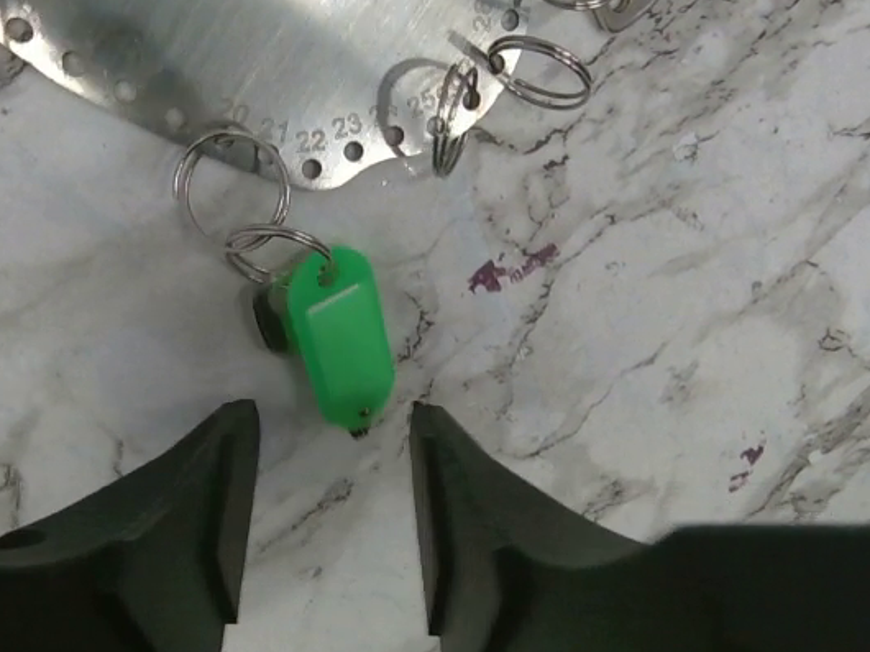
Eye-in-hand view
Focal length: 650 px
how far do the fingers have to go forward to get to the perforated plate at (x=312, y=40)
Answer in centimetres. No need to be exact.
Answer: 5 centimetres
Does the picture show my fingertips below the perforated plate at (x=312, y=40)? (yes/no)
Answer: yes
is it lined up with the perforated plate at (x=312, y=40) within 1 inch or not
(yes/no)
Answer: no
